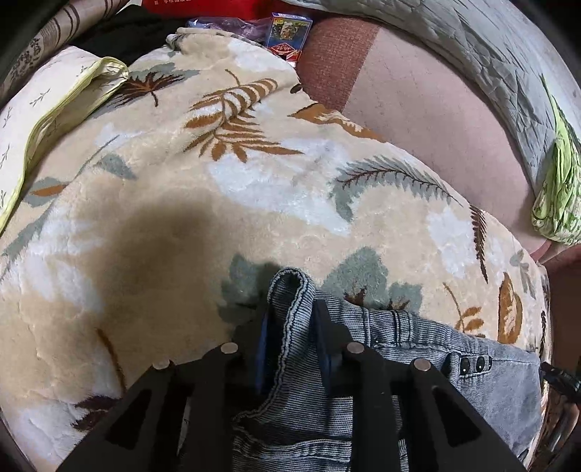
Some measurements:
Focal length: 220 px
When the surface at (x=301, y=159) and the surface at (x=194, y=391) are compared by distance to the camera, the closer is the surface at (x=194, y=391).
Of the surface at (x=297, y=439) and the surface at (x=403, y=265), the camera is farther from the surface at (x=403, y=265).
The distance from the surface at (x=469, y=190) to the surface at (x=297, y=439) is 450 millimetres.
